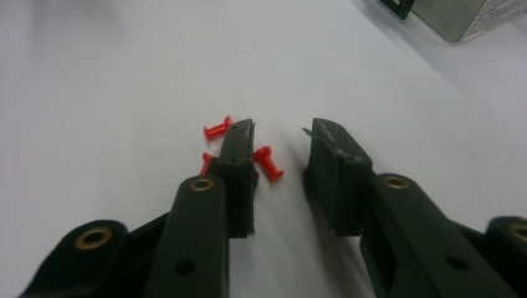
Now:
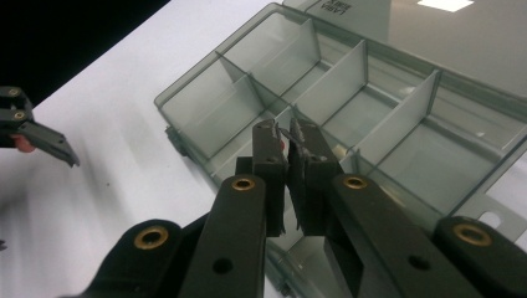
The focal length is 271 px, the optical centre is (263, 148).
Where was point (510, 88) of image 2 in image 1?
out of view
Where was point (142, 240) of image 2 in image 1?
on the gripper
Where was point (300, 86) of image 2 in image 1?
out of view
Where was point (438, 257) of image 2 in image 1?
on the gripper
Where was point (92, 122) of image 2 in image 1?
out of view
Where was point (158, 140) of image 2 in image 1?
out of view
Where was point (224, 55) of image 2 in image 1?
out of view
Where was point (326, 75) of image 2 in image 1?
out of view
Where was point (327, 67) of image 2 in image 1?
out of view
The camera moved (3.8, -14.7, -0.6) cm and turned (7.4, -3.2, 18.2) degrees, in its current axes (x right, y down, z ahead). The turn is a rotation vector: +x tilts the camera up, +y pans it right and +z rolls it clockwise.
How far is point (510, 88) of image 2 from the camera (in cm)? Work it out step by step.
Match in image 1: out of view, so can't triangulate
Depth by eye ≈ 16.4 cm
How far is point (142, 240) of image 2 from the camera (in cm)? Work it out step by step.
Match in image 1: it moves with the camera, so can't triangulate
Depth by eye ≈ 5.9 cm
